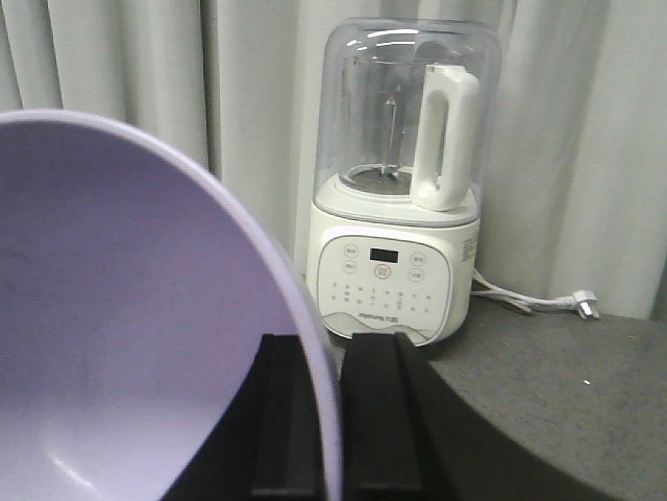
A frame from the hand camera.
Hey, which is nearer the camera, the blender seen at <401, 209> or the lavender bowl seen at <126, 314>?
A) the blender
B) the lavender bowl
B
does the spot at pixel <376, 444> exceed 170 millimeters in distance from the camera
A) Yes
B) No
B
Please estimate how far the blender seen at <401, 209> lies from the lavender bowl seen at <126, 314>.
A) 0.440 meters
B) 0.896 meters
A
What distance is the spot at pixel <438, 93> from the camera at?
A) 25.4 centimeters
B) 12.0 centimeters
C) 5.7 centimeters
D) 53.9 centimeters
D
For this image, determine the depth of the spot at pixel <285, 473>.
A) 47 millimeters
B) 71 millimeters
B
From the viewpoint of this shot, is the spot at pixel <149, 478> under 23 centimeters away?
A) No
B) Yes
B
